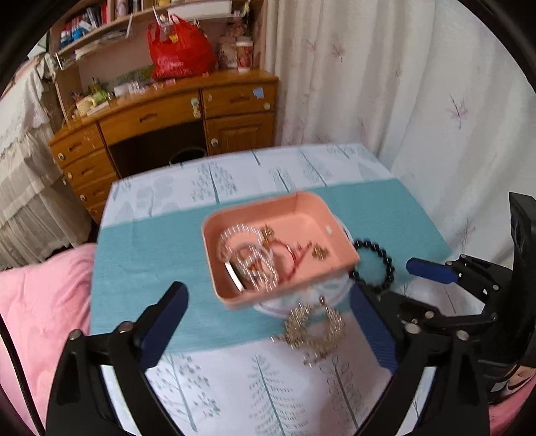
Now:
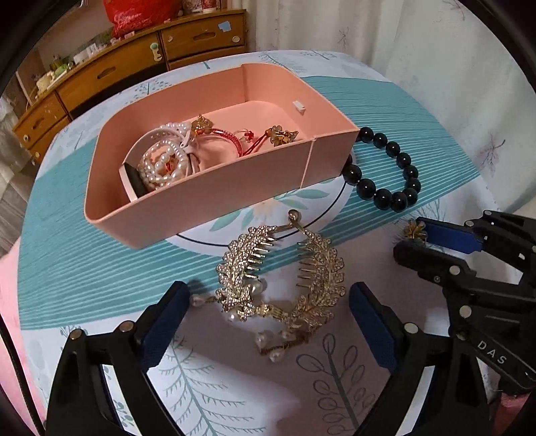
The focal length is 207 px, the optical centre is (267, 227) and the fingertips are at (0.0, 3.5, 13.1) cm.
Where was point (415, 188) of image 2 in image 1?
[390, 281]
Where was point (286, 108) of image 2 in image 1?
[320, 226]
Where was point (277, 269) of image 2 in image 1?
[313, 324]
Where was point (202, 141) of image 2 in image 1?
[269, 246]
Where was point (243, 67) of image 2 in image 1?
[297, 196]
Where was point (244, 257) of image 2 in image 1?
[298, 319]
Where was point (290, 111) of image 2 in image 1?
[323, 229]
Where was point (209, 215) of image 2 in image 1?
[279, 296]
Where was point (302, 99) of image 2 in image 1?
[331, 226]
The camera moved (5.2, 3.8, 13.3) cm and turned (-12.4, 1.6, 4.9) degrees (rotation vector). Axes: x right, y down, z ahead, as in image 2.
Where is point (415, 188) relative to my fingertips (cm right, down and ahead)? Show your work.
In image 1: (390, 281)
Lens distortion: too large to triangulate
Depth ~ 14.1 cm
Right of the camera ~ 12.7 cm
Down from the camera ~ -3.3 cm
From the fingertips = (right, down, depth) - fingertips = (12.7, -3.3, 14.1) - (0.0, 3.5, 13.1) = (12.7, -6.8, 1.0) cm
If I closed now, would that point be between the fingertips? no
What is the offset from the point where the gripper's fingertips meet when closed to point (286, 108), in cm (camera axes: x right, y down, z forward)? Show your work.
In image 1: (320, 226)
Lens distortion: too large to triangulate
Depth ~ 17.7 cm
Right of the camera ~ 1.9 cm
Down from the camera ~ -11.6 cm
From the fingertips = (right, down, depth) - fingertips = (1.9, -11.6, 17.7) - (0.0, 3.5, 13.1) = (1.9, -15.1, 4.6) cm
If I closed now, would that point be between the fingertips? no
